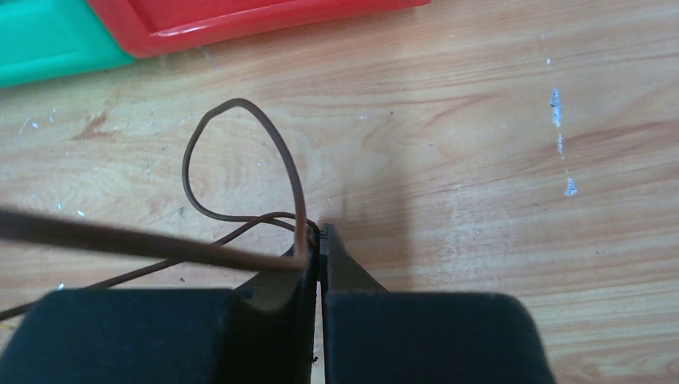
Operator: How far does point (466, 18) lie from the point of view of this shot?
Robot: Roughly 14.1 centimetres.
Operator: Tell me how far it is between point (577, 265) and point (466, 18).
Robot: Roughly 10.9 centimetres.
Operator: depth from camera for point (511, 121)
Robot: Roughly 13.9 centimetres.
